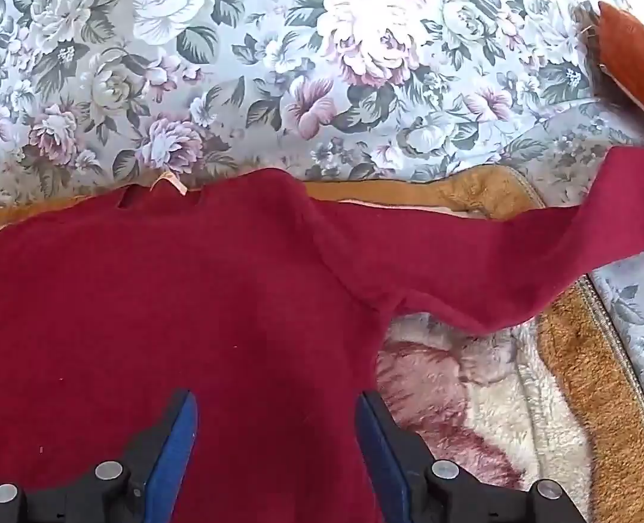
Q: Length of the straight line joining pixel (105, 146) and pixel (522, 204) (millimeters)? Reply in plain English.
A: About 420 mm, straight-line.
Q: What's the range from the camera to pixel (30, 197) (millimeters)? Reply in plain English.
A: Maybe 345 mm.
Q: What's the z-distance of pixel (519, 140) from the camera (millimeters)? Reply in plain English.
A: Pixel (519, 140) sits about 355 mm away.
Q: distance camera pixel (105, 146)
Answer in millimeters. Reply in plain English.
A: The depth is 339 mm.
